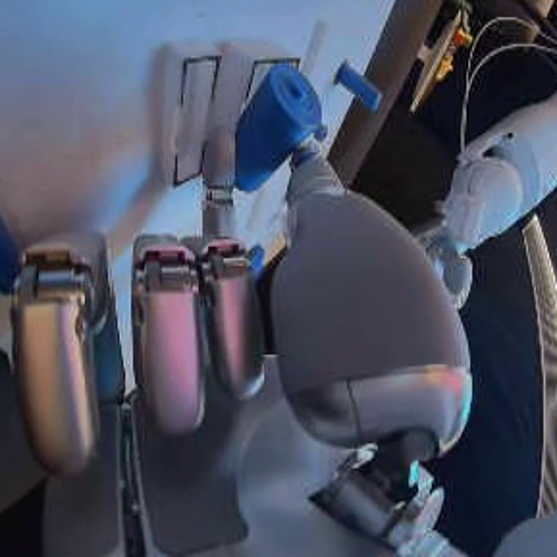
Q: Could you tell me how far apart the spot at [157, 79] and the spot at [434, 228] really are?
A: 38.1 cm
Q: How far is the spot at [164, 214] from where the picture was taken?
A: 14.5 cm
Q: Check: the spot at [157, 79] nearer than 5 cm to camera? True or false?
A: false
